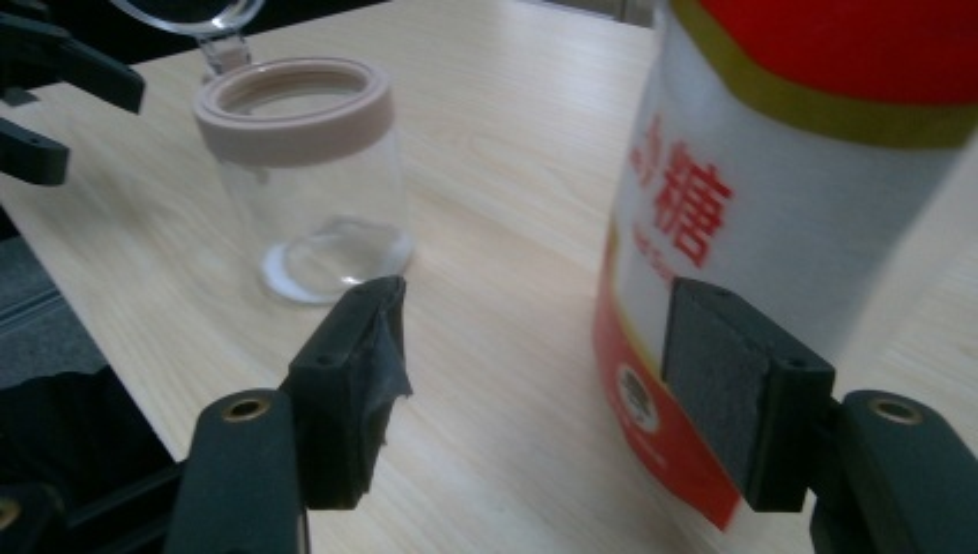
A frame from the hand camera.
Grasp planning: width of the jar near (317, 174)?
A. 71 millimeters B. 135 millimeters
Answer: A
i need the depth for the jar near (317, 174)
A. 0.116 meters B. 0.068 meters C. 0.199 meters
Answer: C
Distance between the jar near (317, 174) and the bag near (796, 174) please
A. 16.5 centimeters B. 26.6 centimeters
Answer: A
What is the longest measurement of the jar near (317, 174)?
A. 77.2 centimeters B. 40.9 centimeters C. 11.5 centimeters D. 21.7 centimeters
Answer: C
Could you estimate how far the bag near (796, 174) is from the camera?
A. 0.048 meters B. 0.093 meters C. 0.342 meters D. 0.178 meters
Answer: B
